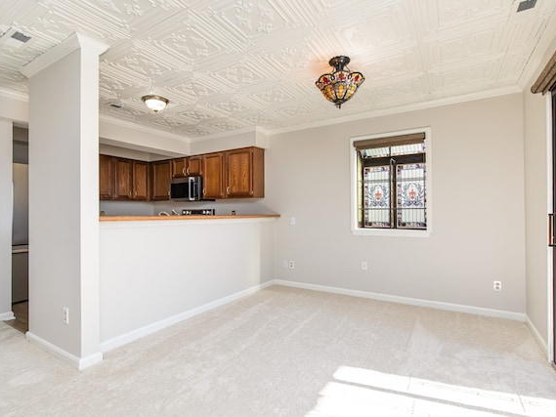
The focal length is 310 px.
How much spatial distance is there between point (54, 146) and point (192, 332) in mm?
1978

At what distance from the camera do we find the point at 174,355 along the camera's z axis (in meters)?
2.45

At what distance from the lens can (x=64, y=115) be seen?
239cm

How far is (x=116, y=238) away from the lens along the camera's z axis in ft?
8.67

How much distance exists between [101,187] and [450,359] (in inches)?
210

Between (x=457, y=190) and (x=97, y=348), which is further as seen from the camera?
(x=457, y=190)

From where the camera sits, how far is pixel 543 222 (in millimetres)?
2532

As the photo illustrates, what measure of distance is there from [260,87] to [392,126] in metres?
1.78

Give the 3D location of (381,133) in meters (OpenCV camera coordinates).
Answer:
(1.32, -0.96, 4.02)

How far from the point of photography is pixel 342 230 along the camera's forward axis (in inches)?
169

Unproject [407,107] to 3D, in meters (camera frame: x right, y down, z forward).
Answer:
(1.56, -1.21, 3.82)

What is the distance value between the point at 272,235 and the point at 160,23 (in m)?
3.28

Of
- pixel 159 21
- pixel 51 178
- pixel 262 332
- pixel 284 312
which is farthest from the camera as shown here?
pixel 284 312

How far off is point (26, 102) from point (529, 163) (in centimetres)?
508

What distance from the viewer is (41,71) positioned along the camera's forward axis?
2.59 metres

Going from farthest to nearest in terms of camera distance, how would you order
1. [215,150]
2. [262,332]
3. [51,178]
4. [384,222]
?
[215,150], [384,222], [262,332], [51,178]

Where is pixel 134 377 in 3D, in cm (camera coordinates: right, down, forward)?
(-98, 116, 213)

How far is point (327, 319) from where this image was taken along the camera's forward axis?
10.8 feet

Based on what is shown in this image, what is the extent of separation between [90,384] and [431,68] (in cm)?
364

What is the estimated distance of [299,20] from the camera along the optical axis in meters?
2.10

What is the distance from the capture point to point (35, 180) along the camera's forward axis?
2.64 metres

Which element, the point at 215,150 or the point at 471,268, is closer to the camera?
the point at 471,268

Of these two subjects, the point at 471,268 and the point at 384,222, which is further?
the point at 384,222
